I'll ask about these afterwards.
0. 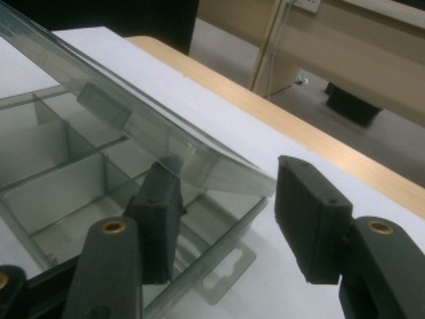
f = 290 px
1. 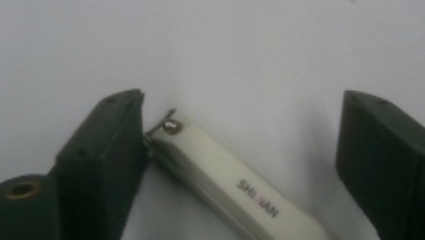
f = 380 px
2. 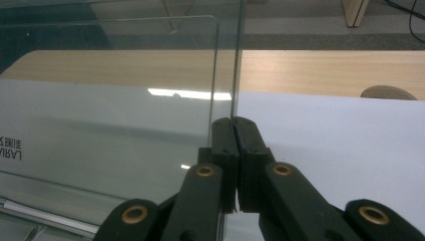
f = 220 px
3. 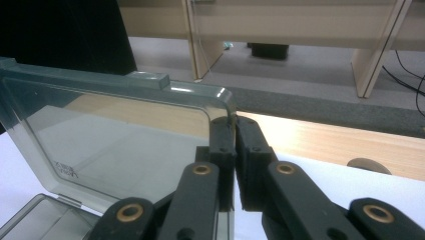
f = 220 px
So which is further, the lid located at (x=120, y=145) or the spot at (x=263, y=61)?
The spot at (x=263, y=61)
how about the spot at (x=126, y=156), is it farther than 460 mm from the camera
No
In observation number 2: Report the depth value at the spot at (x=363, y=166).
163 mm
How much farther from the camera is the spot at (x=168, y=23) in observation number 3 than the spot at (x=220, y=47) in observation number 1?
1404 mm
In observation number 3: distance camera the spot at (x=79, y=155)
212 mm
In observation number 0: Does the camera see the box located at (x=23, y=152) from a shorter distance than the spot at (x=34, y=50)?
No
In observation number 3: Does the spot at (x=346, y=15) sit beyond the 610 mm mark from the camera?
Yes
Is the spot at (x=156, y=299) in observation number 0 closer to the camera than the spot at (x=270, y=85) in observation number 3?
Yes
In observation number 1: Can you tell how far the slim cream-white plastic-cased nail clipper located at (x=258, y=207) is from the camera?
95 mm
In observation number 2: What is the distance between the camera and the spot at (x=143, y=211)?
57 mm
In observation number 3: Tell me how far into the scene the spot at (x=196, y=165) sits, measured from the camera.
72 mm
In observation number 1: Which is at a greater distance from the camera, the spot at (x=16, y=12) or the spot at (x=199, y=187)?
The spot at (x=16, y=12)
